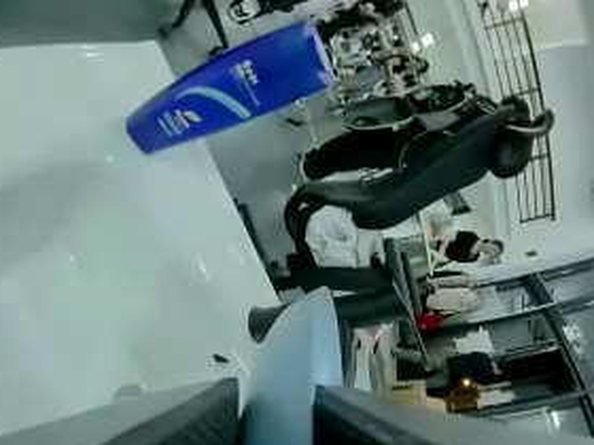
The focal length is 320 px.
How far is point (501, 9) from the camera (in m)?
3.709
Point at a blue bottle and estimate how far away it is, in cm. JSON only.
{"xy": [278, 66], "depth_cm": 20.4}
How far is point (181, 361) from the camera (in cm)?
30.0
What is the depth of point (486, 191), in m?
4.948
